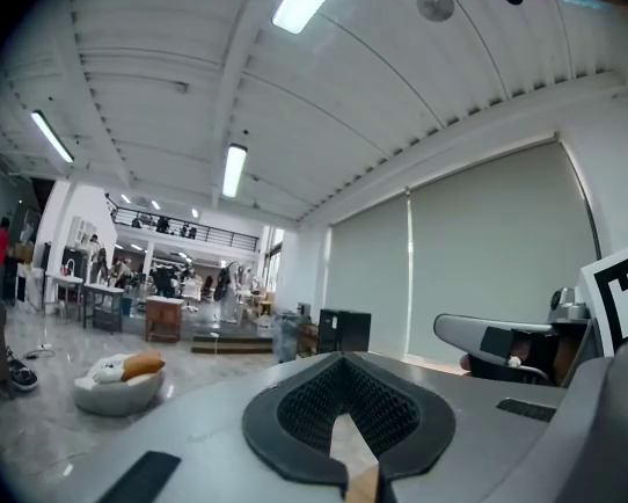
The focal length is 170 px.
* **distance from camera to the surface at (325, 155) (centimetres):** 206
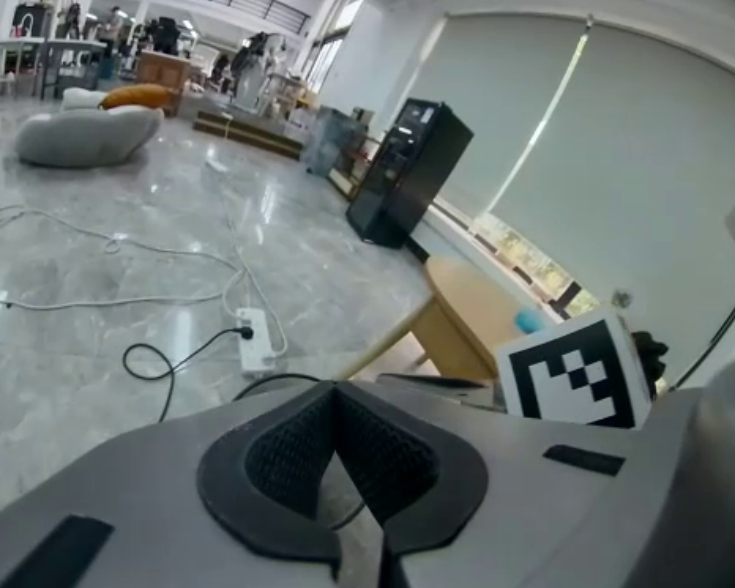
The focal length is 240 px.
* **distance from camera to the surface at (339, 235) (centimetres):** 154
